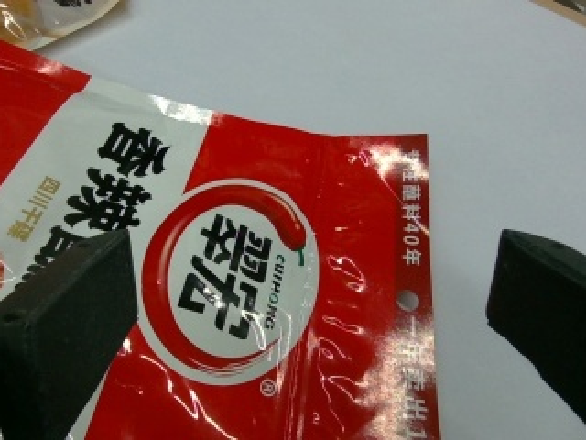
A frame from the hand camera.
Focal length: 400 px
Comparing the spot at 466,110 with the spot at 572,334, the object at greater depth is the spot at 466,110.
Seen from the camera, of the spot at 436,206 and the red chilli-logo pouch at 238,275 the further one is the spot at 436,206.
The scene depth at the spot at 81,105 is 16.3 cm.
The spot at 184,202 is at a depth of 15.7 cm.
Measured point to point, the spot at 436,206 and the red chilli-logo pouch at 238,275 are 10.0 cm apart.
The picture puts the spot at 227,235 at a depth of 15.2 cm.
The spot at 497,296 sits 9.3 cm from the camera.
